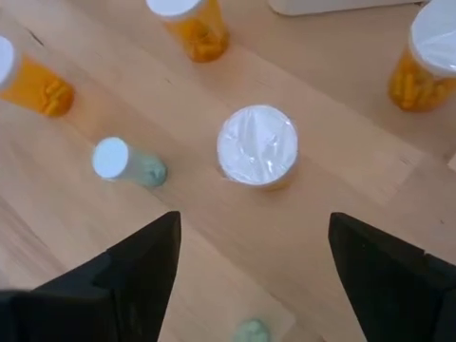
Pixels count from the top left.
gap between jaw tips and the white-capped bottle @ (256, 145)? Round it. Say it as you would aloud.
Seven centimetres.

